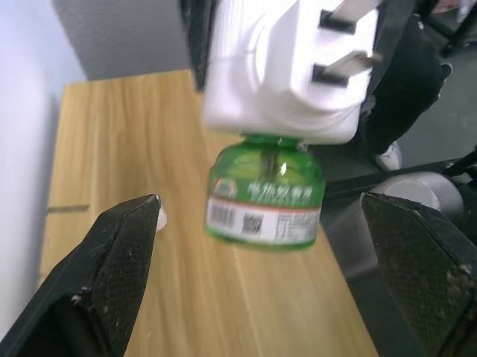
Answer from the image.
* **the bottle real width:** 38 mm
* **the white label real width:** 11 mm
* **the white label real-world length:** 38 mm
